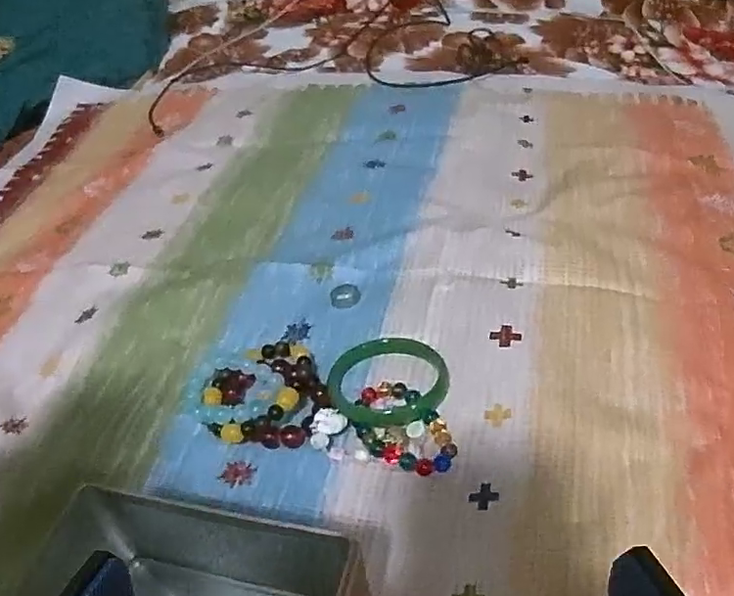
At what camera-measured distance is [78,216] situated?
602 millimetres

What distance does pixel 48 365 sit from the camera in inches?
16.60

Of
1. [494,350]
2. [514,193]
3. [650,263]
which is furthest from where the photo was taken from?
[514,193]

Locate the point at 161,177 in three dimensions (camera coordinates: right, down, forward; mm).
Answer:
(-225, -139, 634)

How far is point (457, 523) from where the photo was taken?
0.285m

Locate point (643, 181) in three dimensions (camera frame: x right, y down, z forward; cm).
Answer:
(25.1, -11.5, 50.7)

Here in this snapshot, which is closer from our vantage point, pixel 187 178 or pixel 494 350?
pixel 494 350

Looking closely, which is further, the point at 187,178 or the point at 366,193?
the point at 187,178

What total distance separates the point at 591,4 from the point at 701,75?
0.224 metres

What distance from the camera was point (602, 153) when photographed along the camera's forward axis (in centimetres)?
55.6

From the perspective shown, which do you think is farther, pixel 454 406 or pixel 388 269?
pixel 388 269

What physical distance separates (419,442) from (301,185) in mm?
321

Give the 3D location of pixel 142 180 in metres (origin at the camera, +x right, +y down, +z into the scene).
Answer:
(-0.249, -0.138, 0.636)

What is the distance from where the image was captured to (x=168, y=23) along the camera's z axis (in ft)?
3.396

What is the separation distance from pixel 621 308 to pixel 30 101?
92.1 centimetres

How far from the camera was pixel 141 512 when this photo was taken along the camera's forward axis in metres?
0.259

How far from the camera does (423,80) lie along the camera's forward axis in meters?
0.740

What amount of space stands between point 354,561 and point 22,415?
0.988ft

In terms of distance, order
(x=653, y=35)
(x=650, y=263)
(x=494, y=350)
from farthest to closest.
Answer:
(x=653, y=35), (x=650, y=263), (x=494, y=350)

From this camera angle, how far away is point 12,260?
564mm

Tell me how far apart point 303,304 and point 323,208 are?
5.11 inches

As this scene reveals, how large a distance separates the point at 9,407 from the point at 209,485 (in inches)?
7.65

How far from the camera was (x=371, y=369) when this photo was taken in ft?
1.235
